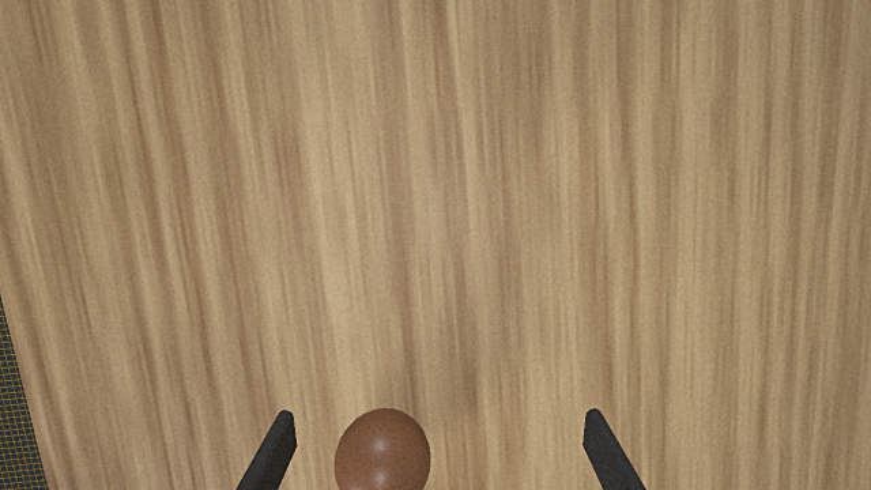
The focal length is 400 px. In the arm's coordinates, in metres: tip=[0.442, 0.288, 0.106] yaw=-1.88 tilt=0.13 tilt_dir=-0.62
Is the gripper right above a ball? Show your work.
Ball: at (383, 453)
Where the gripper would land: (435, 370)
Offset right in the image: about -0.021 m
Offset up in the image: about -0.016 m
Image right, in the arm's axes = (cos(yaw), sin(yaw)) = (cos(-1.88), sin(-1.88)) = (-0.304, -0.953)
Image up, in the arm's axes = (-sin(yaw), cos(yaw)) = (0.953, -0.304)
Move = offset right * image right + offset up * image up = -0.021 * (-0.304, -0.953) + (-0.016) * (0.953, -0.304) = (-0.009, 0.025) m
New position = tip + move = (0.442, 0.288) + (-0.009, 0.025) = (0.433, 0.313) m
Length of the move = sqrt((-0.009)^2 + 0.025^2) = 0.027 m
Lined up (within 0.02 m)? 0.027 >= 0.02, so no
